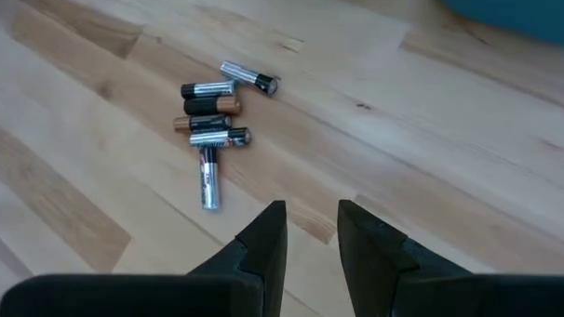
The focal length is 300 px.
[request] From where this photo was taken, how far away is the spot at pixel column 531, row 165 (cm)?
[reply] It's roughly 19.0cm from the lens.
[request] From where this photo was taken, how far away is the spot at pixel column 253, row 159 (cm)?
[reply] It's about 24.4cm away.
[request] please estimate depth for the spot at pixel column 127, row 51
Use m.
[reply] About 0.305m from the camera.
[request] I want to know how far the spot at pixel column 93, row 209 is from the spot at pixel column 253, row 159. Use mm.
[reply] I get 164mm.
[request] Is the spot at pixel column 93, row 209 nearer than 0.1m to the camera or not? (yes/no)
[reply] no
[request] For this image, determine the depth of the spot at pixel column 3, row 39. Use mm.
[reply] 366mm or so.
